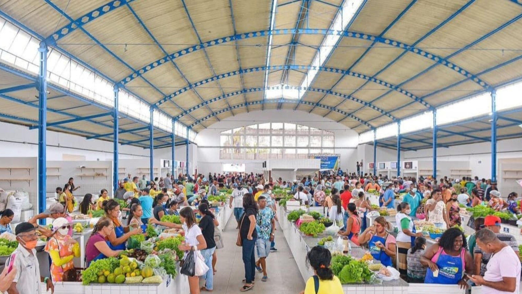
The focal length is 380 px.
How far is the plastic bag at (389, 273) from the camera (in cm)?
465.6
